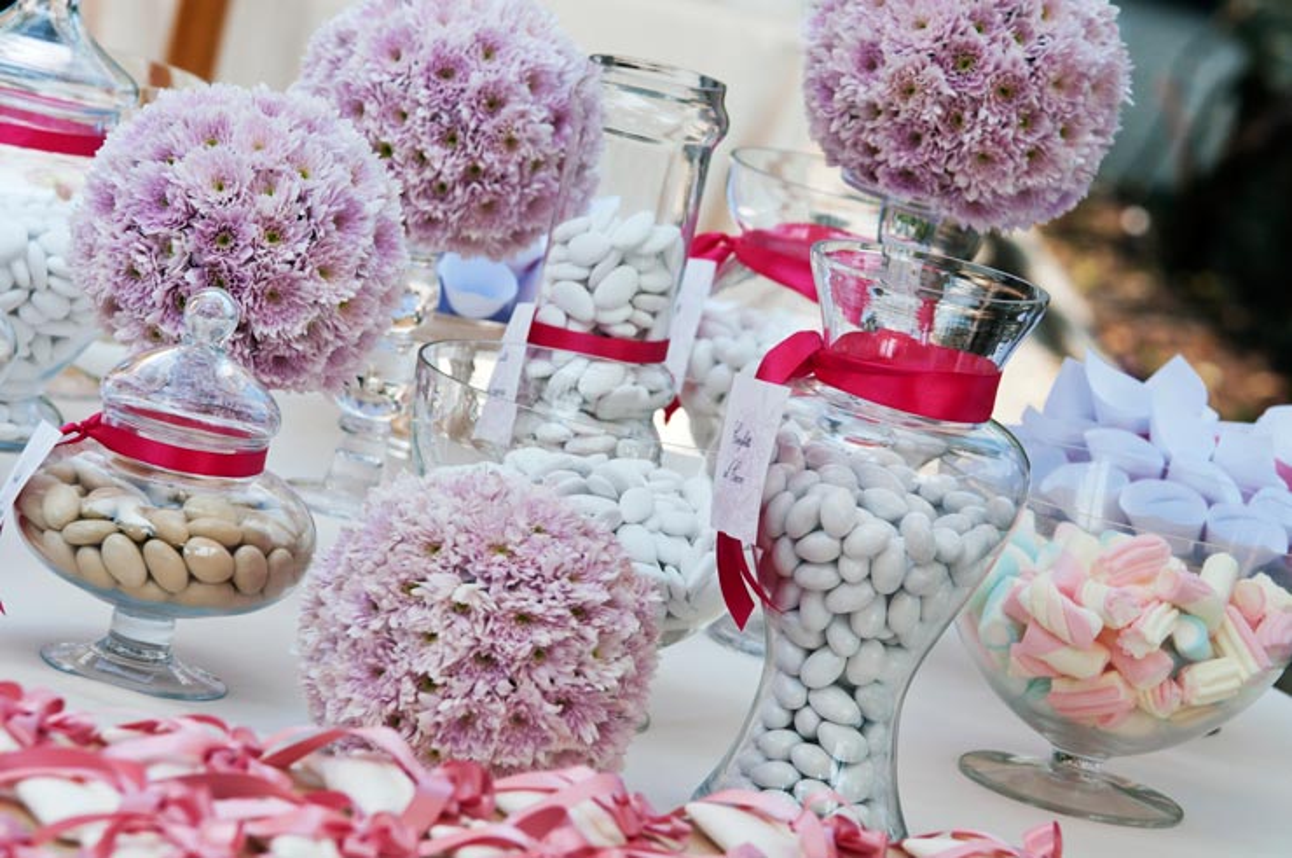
### What's the range from the camera to the surface at (x=868, y=733) (m)? Roughly is fine.
1.2 m.

### What's the range from the camera to the glass jar with lid at (x=170, y=505) (m)? Roughly is fine.
1.2 m.

### What's the range from the camera to the footed glass bowl at (x=1121, y=638) (m)? Roughly is fine.
1.4 m.

### What's the range from the camera to the pile of white candy at (x=854, y=608) (m)? Roughly is fine.
1.2 m.

### What's the range from the camera to the pink chrysanthemum flower ball at (x=481, y=626) (m)? Roughly is fine.
1.1 m.

